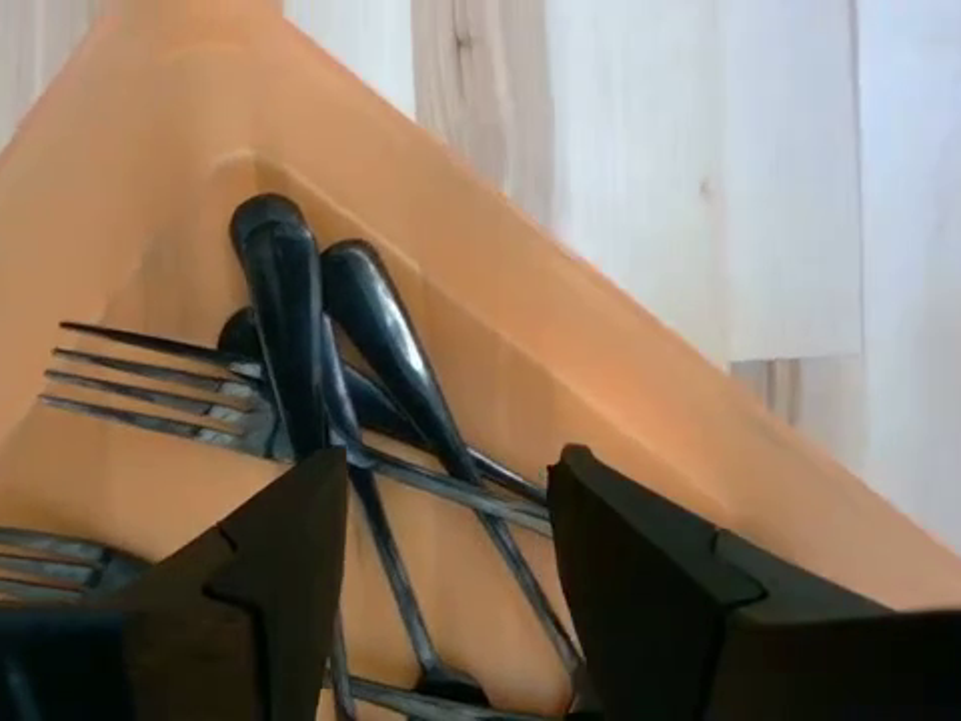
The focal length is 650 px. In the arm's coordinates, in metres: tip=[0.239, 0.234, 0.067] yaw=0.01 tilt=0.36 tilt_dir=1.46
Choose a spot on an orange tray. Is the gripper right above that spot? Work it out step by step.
Orange tray: at (39, 261)
Going straight down, the gripper lands at: (412, 431)
Error right in the picture: about -0.101 m
Error up in the picture: about 0.046 m
Picture right, in the arm's axes = (cos(yaw), sin(yaw)) = (cos(0.01), sin(0.01)) = (1.000, 0.010)
Picture up, in the arm's axes = (-sin(yaw), cos(yaw)) = (-0.010, 1.000)
Move = error right * picture right + error up * picture up = -0.101 * (1.000, 0.010) + 0.046 * (-0.010, 1.000) = (-0.101, 0.045) m
Target = tip + move = (0.239, 0.234) + (-0.101, 0.045) = (0.138, 0.279) m
Length of the move = sqrt((-0.101)^2 + 0.045^2) = 0.111 m
Lined up (within 0.02 m)? 0.111 >= 0.02, so no
